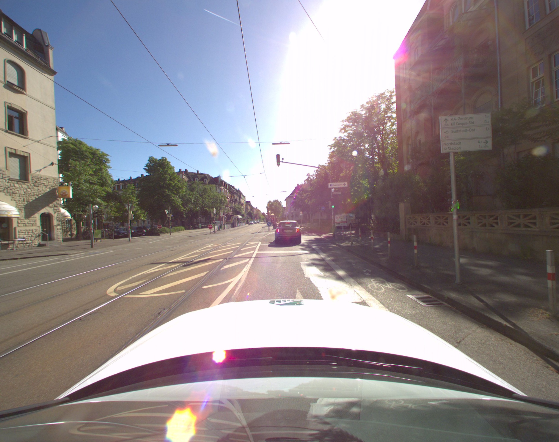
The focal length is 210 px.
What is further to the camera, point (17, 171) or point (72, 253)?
point (17, 171)

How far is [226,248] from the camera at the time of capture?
37.6 feet

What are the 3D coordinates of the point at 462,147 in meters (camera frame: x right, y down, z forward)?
(3.78, -1.51, 4.43)

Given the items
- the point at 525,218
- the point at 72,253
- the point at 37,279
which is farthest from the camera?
the point at 72,253

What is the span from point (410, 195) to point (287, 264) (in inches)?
329

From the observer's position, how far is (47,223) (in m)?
18.0

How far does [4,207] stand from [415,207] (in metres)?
26.4

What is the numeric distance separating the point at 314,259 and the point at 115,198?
3924 centimetres

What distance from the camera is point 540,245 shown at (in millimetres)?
5534

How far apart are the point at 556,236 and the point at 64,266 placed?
54.1 feet

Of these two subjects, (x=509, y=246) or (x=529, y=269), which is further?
(x=509, y=246)

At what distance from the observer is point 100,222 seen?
46457 millimetres

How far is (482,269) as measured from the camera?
203 inches

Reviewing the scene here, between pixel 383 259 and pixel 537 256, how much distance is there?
3754mm

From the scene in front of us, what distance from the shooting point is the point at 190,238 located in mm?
20733

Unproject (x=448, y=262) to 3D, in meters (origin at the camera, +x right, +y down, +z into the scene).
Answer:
(4.78, 1.22, 6.06)

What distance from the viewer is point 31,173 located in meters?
16.7

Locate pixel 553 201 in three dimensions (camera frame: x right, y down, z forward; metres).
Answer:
(8.73, -0.57, 6.77)

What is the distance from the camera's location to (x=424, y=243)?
31.0ft

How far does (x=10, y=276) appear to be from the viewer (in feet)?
24.4

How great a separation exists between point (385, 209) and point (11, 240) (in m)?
25.6

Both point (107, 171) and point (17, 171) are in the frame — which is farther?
point (107, 171)

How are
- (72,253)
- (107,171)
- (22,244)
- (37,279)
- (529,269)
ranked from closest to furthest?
1. (529,269)
2. (37,279)
3. (72,253)
4. (22,244)
5. (107,171)
